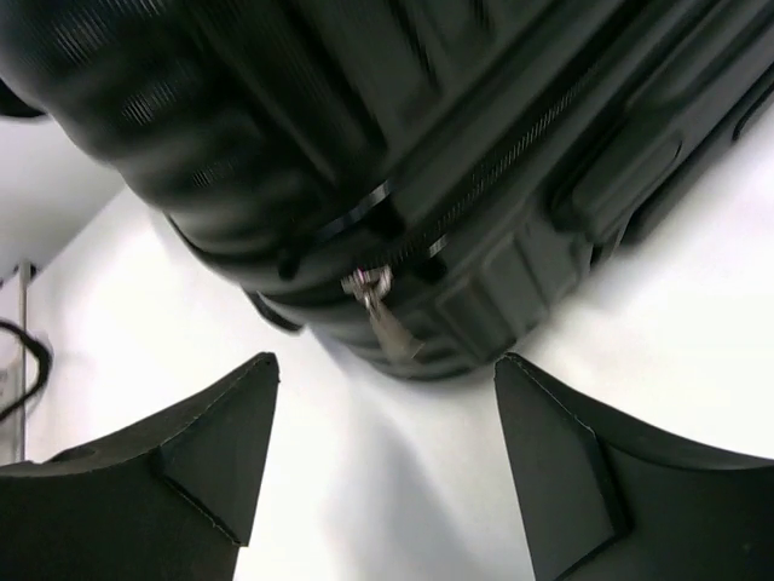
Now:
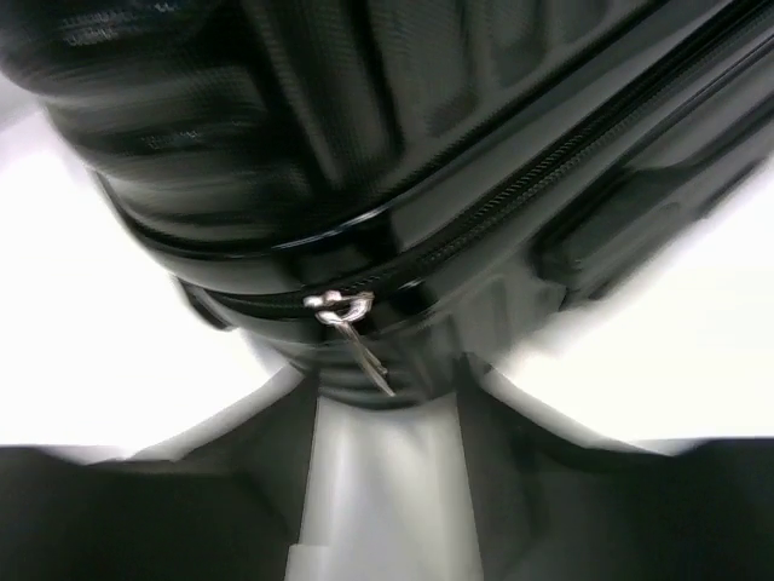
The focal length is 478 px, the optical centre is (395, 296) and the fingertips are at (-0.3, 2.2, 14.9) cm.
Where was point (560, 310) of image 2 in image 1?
[595, 261]
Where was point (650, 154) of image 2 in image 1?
[649, 88]
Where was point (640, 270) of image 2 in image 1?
[680, 207]
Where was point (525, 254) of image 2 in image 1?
[540, 210]
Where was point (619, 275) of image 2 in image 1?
[647, 216]
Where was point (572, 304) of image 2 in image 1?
[606, 253]
